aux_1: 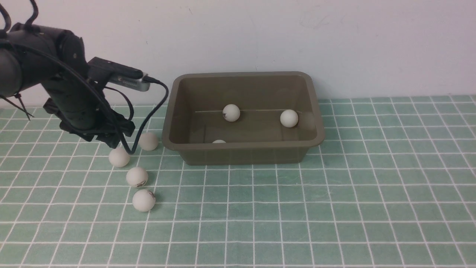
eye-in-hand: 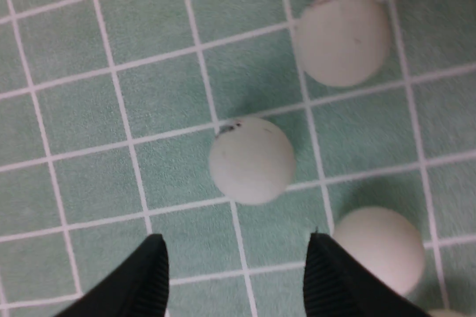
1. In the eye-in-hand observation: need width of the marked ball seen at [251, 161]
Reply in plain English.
0.040 metres, roughly.
